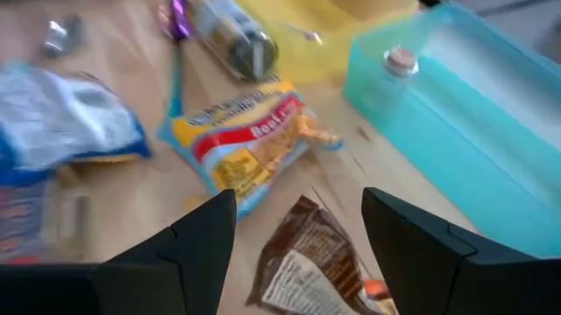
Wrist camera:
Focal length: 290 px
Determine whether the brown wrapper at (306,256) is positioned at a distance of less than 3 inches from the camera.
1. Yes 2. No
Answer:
2.
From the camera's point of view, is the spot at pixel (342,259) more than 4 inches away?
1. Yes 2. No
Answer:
1.
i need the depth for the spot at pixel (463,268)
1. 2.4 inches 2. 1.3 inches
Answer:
1.
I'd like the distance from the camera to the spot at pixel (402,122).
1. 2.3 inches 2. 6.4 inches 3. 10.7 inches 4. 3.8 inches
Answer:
3.
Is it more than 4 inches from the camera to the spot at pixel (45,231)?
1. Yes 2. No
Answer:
1.
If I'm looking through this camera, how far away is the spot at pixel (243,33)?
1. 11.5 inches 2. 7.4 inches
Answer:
1.
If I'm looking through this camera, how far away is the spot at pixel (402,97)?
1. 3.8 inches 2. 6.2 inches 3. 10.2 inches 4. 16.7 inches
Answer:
3.
